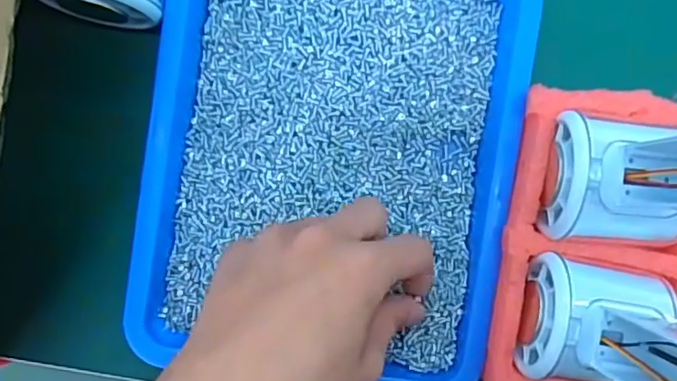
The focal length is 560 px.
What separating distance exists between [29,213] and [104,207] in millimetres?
49

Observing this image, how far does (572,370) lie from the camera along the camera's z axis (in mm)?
225

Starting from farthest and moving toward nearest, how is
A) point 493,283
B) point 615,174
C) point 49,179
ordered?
point 49,179 > point 493,283 > point 615,174

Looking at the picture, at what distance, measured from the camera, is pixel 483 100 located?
11.01 inches

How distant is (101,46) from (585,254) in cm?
28.5

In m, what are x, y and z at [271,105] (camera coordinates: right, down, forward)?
(-0.033, -0.042, 0.283)

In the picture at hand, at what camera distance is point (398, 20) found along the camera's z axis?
28.2cm

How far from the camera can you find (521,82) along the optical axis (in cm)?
26.5

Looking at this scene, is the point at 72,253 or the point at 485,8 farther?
the point at 72,253

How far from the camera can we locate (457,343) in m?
0.272

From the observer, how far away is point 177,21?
10.48 inches

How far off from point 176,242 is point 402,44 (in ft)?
0.493

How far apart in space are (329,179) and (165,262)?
9.1 centimetres

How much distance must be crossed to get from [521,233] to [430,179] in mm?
55

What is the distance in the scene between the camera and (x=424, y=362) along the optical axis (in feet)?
0.896

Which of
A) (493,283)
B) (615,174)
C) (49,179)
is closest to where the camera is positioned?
(615,174)

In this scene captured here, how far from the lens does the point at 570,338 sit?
0.222 m

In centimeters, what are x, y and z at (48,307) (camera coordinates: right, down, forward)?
(-15.5, 6.3, 30.0)

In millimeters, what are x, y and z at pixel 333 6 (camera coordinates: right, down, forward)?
(-2, -91, 285)

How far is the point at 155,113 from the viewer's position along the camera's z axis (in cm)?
26.5

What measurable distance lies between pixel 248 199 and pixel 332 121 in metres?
0.058

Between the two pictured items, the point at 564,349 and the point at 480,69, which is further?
the point at 480,69

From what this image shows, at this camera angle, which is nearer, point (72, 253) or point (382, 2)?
point (382, 2)
